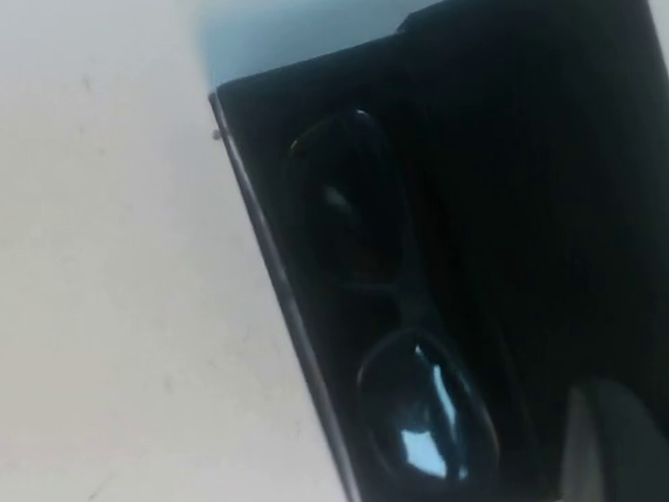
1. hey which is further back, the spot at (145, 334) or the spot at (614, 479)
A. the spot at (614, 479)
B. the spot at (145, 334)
B.
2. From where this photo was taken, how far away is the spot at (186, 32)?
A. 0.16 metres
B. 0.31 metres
B.
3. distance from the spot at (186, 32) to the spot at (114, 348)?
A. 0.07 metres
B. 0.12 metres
B.
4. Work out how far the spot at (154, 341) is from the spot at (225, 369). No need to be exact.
0.03 metres
